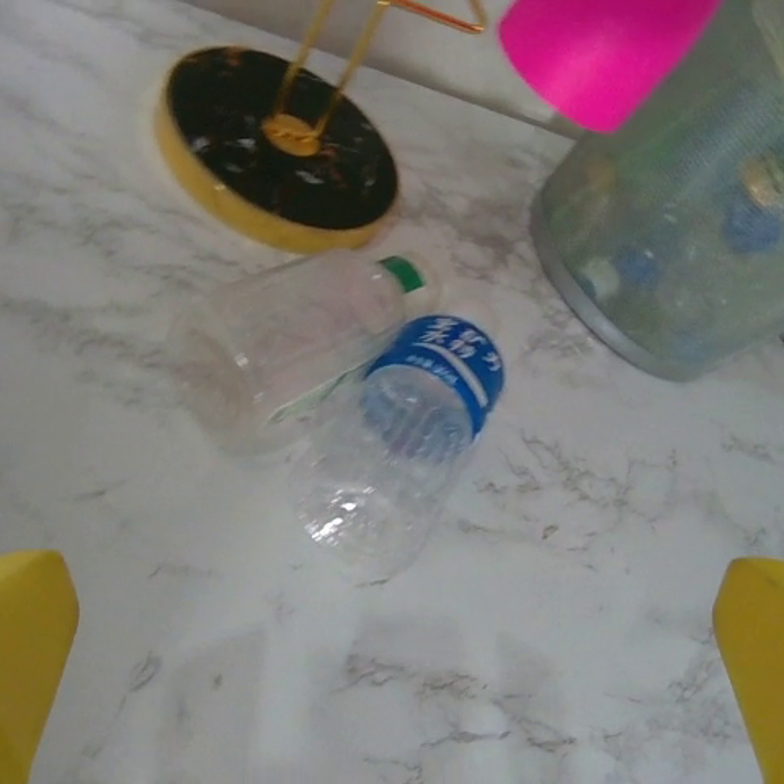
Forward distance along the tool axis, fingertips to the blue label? 20.6 cm.
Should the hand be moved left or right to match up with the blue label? Looks like right.
